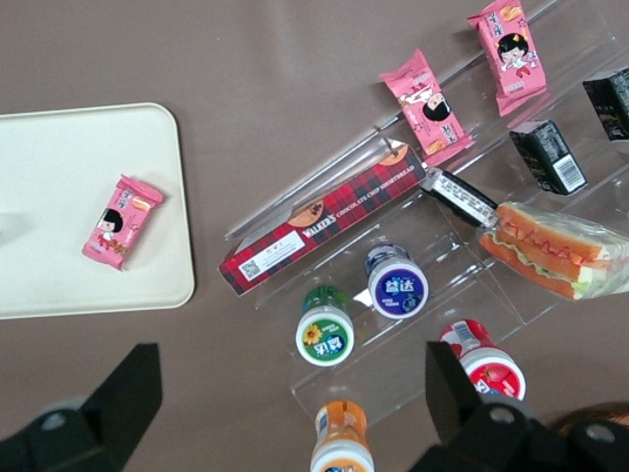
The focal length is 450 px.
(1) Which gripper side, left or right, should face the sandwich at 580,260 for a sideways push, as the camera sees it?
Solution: right
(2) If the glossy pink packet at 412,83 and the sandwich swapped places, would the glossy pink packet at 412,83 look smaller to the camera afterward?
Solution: no
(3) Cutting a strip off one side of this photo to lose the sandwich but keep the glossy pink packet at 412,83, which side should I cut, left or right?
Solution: right
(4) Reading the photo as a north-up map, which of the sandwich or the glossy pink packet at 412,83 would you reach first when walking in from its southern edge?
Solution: the sandwich
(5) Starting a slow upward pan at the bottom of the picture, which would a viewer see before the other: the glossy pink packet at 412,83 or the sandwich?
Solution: the sandwich
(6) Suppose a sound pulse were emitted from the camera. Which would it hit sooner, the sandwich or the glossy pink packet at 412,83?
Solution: the sandwich
